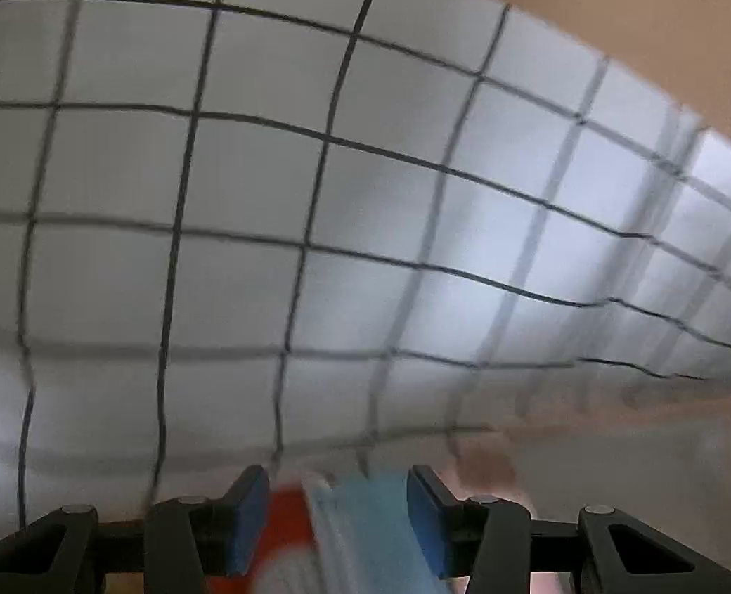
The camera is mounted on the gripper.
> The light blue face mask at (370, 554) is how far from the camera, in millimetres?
Roughly 185 mm from the viewpoint.
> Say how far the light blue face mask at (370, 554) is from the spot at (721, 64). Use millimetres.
It comes to 270 mm.
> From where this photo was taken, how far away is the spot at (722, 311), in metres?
It's about 0.262 m away.
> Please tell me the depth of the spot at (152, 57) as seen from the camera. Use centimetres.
It's roughly 14.5 cm from the lens.
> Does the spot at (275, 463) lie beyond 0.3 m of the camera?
No.
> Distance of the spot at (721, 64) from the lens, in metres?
0.188 m, roughly.
